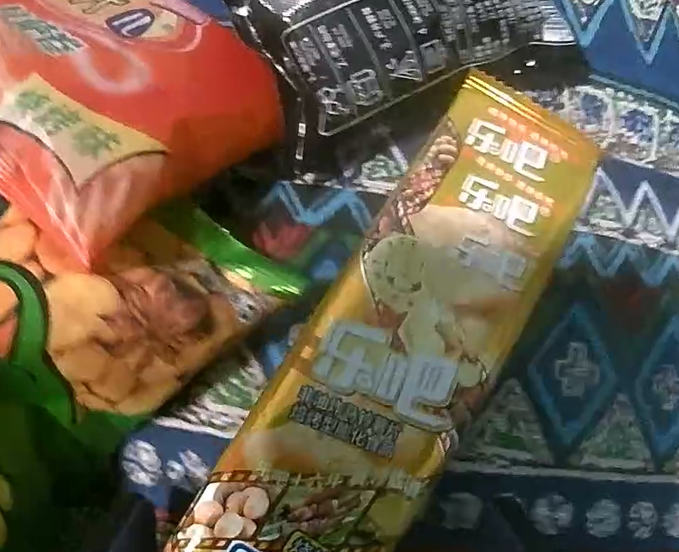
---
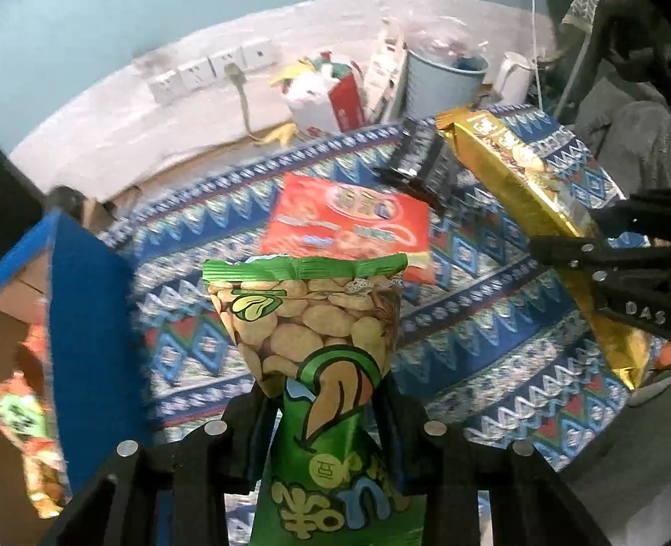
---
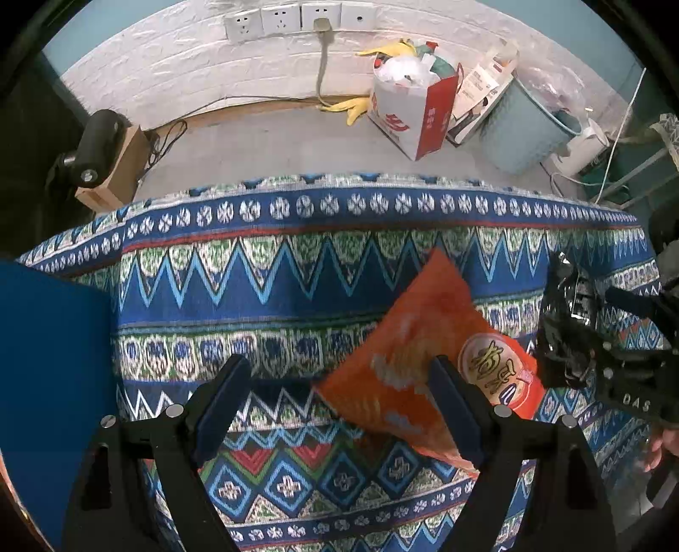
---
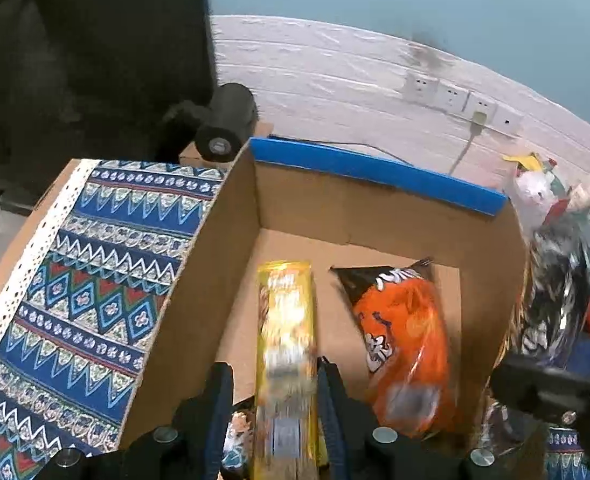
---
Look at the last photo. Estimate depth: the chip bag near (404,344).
Roughly 7.7 in.
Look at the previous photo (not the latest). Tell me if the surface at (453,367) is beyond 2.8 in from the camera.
Yes.
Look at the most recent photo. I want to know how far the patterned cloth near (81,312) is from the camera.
Somewhere near 10.9 in.
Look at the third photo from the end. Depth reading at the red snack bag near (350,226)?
Looks like 9.9 in.
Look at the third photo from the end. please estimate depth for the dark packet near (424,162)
It's about 10.9 in away.
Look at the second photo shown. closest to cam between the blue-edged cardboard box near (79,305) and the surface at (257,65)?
The blue-edged cardboard box near (79,305) is closer.
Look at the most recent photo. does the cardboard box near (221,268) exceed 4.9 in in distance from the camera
Yes.
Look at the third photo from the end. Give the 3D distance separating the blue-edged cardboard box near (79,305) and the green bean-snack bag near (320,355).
8.4 in
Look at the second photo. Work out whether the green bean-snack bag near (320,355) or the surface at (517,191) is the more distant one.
The farther one is the surface at (517,191).
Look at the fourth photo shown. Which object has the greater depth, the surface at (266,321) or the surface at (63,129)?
the surface at (63,129)
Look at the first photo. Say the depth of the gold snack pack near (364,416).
3.7 in, roughly.
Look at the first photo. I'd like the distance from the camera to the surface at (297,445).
3.6 in from the camera.
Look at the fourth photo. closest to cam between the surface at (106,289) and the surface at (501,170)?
The surface at (106,289).
